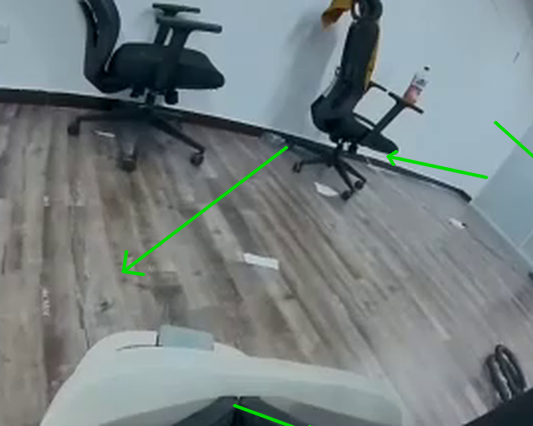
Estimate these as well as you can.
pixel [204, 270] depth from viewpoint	95 centimeters
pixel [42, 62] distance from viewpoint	124 centimeters
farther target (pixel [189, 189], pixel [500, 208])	Pixel [500, 208]
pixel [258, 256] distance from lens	113 centimeters
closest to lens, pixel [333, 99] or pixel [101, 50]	Pixel [101, 50]
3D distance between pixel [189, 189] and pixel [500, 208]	516 centimeters
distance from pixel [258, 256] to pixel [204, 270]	25 centimeters
